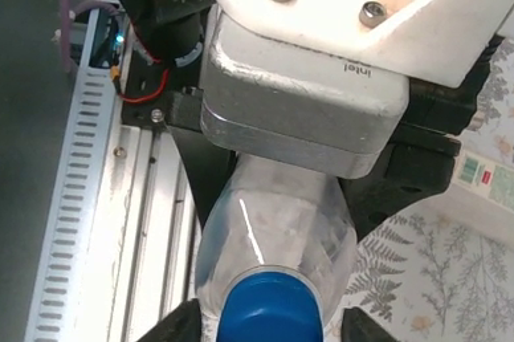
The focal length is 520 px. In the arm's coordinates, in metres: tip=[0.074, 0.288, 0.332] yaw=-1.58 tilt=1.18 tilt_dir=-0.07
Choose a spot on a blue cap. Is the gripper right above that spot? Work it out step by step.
Blue cap: pixel (269, 341)
Spot straight below the gripper: (270, 316)
Gap right in the image ≈ -0.001 m
Gap up in the image ≈ -0.007 m
Image right, in the arm's axes = (cos(yaw), sin(yaw)) = (cos(-1.58), sin(-1.58)) = (-0.009, -1.000)
Image up, in the arm's axes = (-sin(yaw), cos(yaw)) = (1.000, -0.009)
Move = gap right * image right + gap up * image up = -0.001 * (-0.009, -1.000) + (-0.007) * (1.000, -0.009) = (-0.007, 0.001) m
Goal = tip + move = (0.074, 0.288) + (-0.007, 0.001) = (0.067, 0.289) m
Distance to move = sqrt((-0.007)^2 + 0.001^2) = 0.007 m
Lined up (within 0.02 m)? 0.007 < 0.02, so yes
